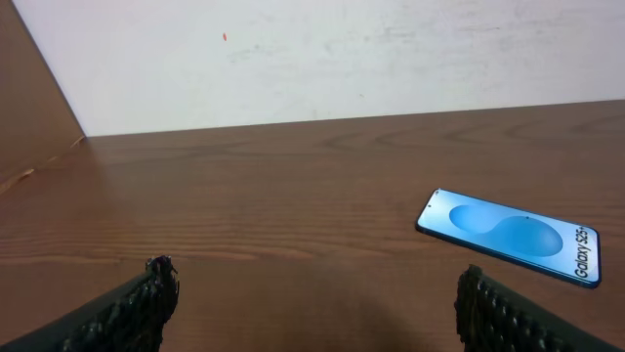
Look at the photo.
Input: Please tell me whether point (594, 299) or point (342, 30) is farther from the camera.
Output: point (342, 30)
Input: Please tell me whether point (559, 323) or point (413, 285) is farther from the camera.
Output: point (413, 285)
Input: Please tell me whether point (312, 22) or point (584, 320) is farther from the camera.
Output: point (312, 22)
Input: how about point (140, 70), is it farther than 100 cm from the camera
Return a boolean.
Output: false
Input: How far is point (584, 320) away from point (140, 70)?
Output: 69.9 cm
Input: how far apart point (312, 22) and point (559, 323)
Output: 54.1 cm
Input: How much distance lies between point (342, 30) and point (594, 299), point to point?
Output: 47.2 cm
